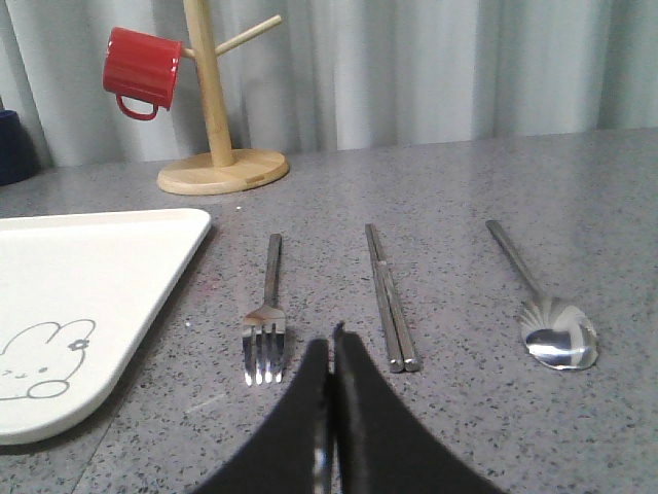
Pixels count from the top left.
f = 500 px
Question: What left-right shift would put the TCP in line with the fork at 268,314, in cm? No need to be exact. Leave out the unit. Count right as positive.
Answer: -4

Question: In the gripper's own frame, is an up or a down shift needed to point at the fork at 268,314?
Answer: down

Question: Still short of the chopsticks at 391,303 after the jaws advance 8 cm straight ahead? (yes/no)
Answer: Yes.

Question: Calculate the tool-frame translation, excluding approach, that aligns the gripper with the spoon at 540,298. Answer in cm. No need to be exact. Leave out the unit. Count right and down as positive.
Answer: 13, 7

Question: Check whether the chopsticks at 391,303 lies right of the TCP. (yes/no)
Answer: Yes.

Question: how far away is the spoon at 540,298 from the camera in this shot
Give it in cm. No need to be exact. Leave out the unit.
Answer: 31

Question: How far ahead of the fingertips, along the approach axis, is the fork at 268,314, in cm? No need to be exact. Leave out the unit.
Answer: 16

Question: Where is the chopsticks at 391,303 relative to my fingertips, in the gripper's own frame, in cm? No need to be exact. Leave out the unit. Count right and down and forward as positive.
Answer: 4, 8, 18

